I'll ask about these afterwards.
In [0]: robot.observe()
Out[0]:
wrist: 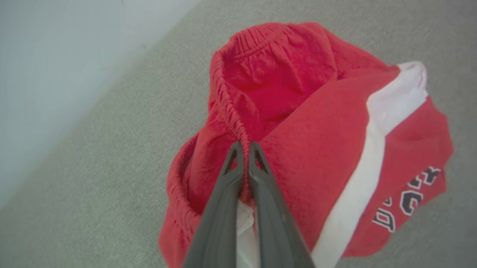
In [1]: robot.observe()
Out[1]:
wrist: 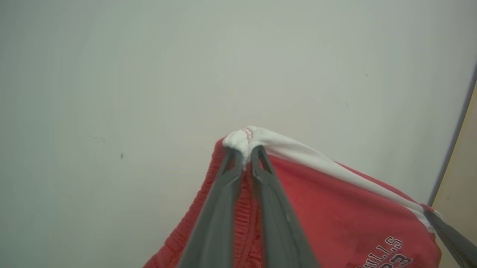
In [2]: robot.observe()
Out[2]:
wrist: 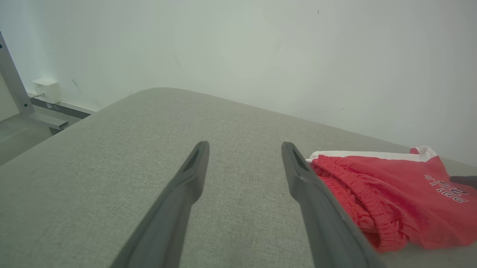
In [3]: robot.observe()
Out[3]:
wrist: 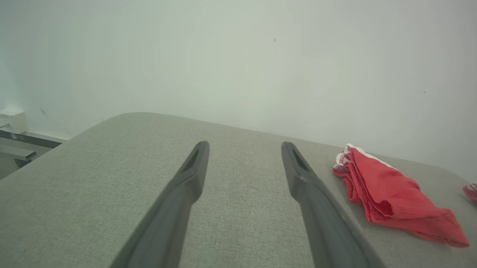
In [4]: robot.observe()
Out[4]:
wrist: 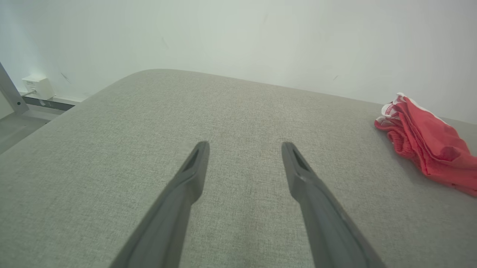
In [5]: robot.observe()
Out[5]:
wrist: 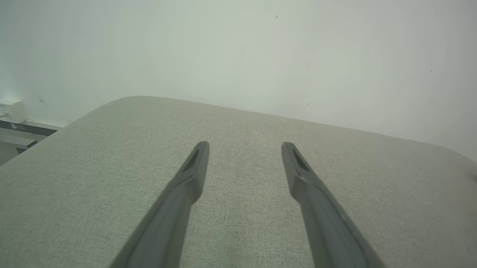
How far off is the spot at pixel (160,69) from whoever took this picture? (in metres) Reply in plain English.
The distance from the camera to the spot at pixel (160,69) is 0.623 m.
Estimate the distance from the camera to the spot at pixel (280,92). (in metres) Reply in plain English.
The camera sees the spot at pixel (280,92) at a depth of 0.647 m.
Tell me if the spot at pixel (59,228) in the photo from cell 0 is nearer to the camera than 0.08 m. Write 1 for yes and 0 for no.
0
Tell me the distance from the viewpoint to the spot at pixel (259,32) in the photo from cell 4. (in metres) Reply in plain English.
Along the camera's viewing axis, the spot at pixel (259,32) in the photo from cell 4 is 0.551 m out.
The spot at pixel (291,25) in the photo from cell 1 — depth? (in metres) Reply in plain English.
The camera sees the spot at pixel (291,25) in the photo from cell 1 at a depth of 0.407 m.
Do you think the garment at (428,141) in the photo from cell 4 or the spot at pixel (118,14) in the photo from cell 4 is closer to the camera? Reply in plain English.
Between the garment at (428,141) in the photo from cell 4 and the spot at pixel (118,14) in the photo from cell 4, the one closer to the camera is the garment at (428,141) in the photo from cell 4.
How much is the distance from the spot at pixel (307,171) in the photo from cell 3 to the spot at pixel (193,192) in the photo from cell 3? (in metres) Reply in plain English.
The actual distance between the spot at pixel (307,171) in the photo from cell 3 and the spot at pixel (193,192) in the photo from cell 3 is close to 0.051 m.
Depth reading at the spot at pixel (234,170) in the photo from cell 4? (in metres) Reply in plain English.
The spot at pixel (234,170) in the photo from cell 4 has a depth from the camera of 0.210 m.
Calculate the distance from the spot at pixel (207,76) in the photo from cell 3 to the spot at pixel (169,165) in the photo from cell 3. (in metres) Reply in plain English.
From the spot at pixel (207,76) in the photo from cell 3 to the spot at pixel (169,165) in the photo from cell 3 it is 0.401 m.
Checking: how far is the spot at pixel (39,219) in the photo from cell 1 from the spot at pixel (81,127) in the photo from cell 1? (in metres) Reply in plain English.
The actual distance between the spot at pixel (39,219) in the photo from cell 1 and the spot at pixel (81,127) in the photo from cell 1 is close to 0.139 m.
